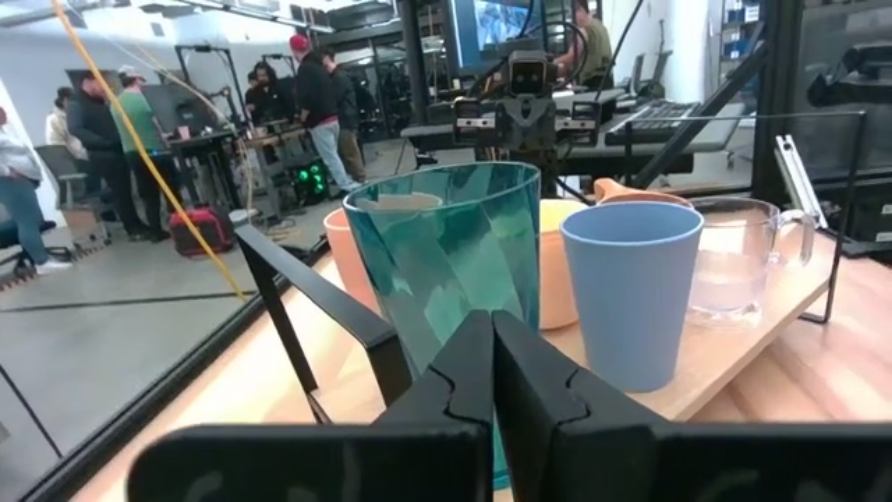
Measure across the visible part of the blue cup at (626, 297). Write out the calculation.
Physical size ≈ 6.4 cm
Edge pixels: (574, 297), (687, 297)
Apparent size = 687 - 574 = 113 px
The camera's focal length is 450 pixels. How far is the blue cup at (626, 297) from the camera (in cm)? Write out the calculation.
Depth = focal length * physical size / apparent size = 450 * 6.4 / 113 = 25.5 cm
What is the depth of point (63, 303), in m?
3.346
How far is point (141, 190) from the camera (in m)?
4.080
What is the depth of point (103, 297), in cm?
331.4
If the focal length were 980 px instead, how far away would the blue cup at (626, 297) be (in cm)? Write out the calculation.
Depth = focal length * physical size / apparent size = 980 * 6.4 / 113 = 55.5 cm
